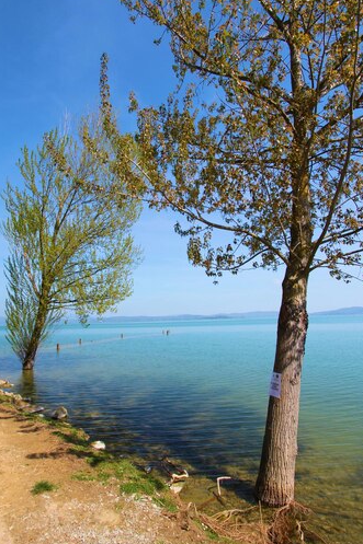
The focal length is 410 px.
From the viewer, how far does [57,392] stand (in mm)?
21170

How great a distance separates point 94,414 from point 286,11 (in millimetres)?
14887

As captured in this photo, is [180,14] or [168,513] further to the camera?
[180,14]

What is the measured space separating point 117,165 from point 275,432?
650 cm

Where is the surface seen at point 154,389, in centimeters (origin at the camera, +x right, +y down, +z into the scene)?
(-153, 649, 2256)

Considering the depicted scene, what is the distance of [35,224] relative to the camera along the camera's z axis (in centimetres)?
2329

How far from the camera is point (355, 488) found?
9.76 m

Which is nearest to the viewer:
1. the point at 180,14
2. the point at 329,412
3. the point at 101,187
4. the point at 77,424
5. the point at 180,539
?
the point at 180,539

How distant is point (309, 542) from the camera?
727 cm

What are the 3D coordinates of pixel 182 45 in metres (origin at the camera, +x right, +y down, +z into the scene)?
(0.02, -4.89, 8.61)

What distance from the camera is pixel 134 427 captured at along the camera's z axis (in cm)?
1457

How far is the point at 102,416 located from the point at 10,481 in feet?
28.1

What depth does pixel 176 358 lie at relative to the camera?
39647 millimetres

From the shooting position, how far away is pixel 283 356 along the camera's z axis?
834cm

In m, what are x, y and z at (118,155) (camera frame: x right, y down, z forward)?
(-1.36, -2.53, 8.72)

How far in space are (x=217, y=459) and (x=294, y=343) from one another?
5.11 meters

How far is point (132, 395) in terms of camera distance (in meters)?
20.7

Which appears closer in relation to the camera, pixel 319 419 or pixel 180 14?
pixel 180 14

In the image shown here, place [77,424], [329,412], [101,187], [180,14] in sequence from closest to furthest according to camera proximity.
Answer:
[180,14]
[101,187]
[77,424]
[329,412]

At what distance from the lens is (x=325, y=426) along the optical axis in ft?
49.3

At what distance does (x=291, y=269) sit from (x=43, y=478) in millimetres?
6432

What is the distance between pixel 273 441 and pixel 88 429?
25.9ft

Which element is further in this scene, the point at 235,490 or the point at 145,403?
the point at 145,403
